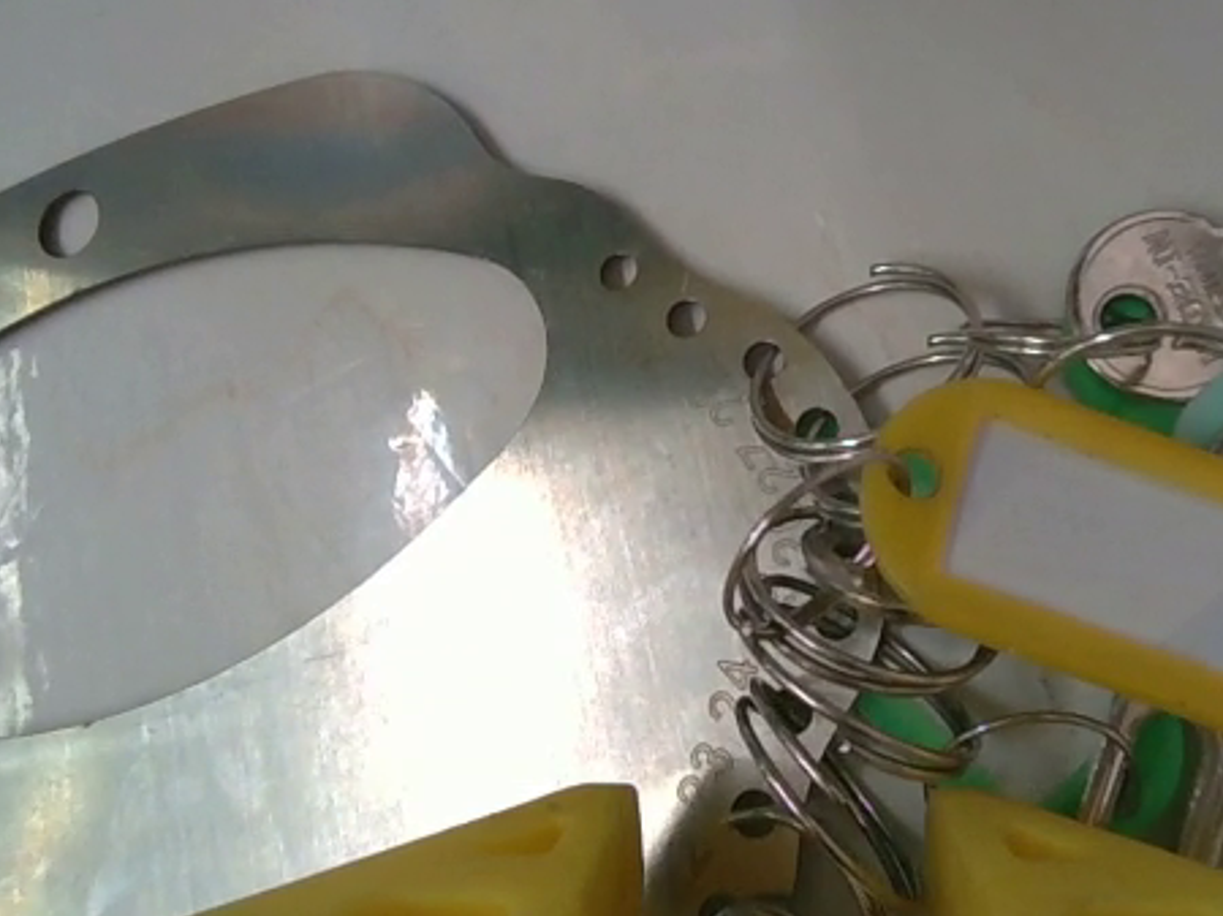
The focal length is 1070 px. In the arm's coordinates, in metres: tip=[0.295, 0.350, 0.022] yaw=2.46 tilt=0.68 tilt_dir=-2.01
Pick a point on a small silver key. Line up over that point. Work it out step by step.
Small silver key: pixel (1167, 265)
Where the gripper would land: (794, 825)
Offset right in the picture ≈ 0.036 m
Offset up in the picture ≈ 0.052 m
Picture right, in the arm's axes = (cos(yaw), sin(yaw)) = (cos(2.46), sin(2.46)) = (-0.777, 0.630)
Picture up, in the arm's axes = (-sin(yaw), cos(yaw)) = (-0.630, -0.777)
Move = offset right × picture right + offset up × picture up = 0.036 × (-0.777, 0.630) + 0.052 × (-0.630, -0.777) = (-0.061, -0.018) m
New position = tip + move = (0.295, 0.350) + (-0.061, -0.018) = (0.234, 0.332) m
Length of the move = √((-0.061)² + (-0.018)²) = 0.064 m
Lined up before the move (within 0.02 m)? 0.064 ≥ 0.02, so no
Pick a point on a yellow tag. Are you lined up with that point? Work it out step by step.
Yellow tag: pixel (1093, 547)
Where the gripper would land: (794, 825)
Offset right in the picture ≈ 0.026 m
Offset up in the picture ≈ 0.024 m
Picture right, in the arm's axes = (cos(yaw), sin(yaw)) = (cos(2.46), sin(2.46)) = (-0.777, 0.630)
Picture up, in the arm's axes = (-sin(yaw), cos(yaw)) = (-0.630, -0.777)
Move = offset right × picture right + offset up × picture up = 0.026 × (-0.777, 0.630) + 0.024 × (-0.630, -0.777) = (-0.035, -0.002) m
New position = tip + move = (0.295, 0.350) + (-0.035, -0.002) = (0.260, 0.348) m
Length of the move = √((-0.035)² + (-0.002)²) = 0.035 m
Lined up (within 0.02 m)? 0.035 ≥ 0.02, so no
